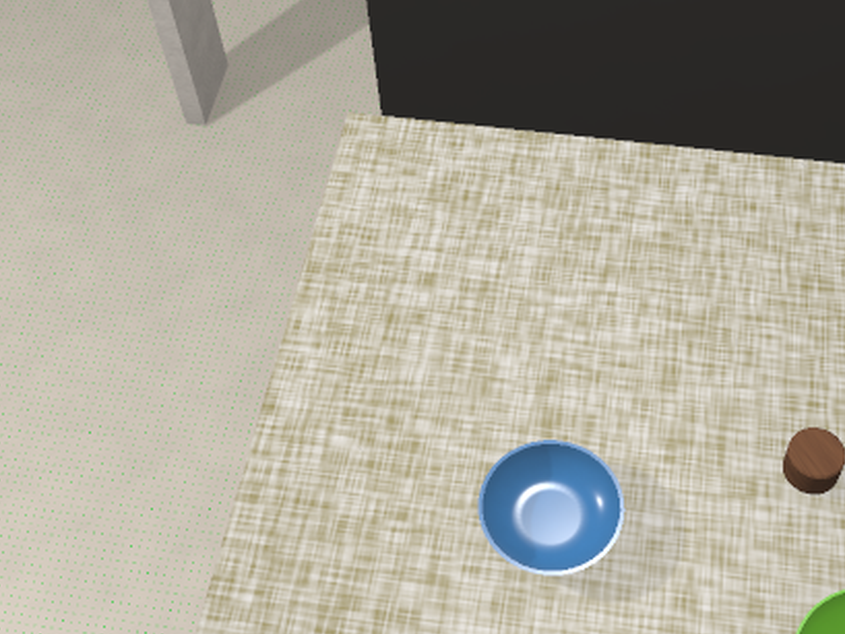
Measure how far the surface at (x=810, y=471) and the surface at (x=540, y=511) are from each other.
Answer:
20.0 cm.
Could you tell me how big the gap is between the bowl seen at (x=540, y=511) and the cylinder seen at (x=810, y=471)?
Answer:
12.7 cm.
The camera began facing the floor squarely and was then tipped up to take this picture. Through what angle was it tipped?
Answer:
33 degrees.
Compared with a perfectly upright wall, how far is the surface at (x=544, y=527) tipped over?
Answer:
90 degrees.
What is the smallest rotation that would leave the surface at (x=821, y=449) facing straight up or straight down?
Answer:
0 degrees.
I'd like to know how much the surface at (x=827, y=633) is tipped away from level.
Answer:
42 degrees.
